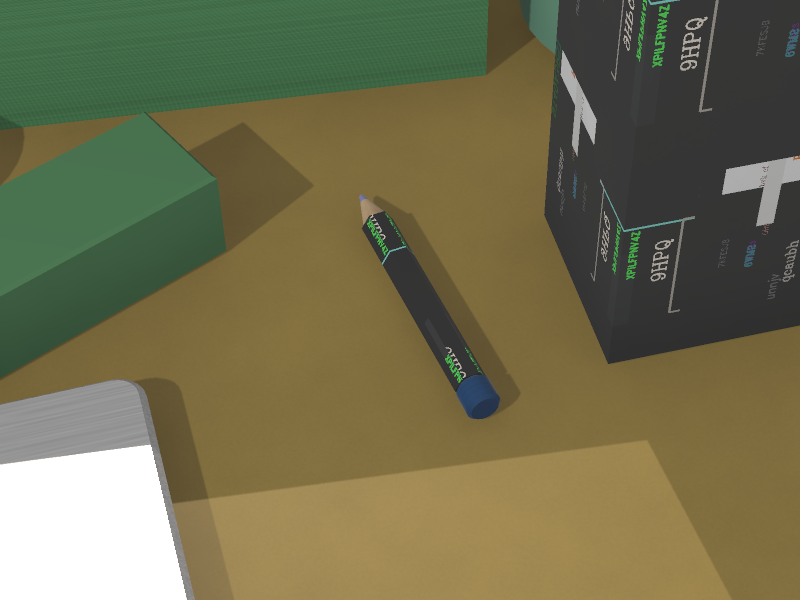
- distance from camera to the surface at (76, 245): 485 mm
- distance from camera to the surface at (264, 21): 550 mm
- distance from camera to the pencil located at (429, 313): 497 mm
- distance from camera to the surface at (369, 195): 543 mm
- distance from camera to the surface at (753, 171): 450 mm
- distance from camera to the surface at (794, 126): 441 mm
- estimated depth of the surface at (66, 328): 500 mm
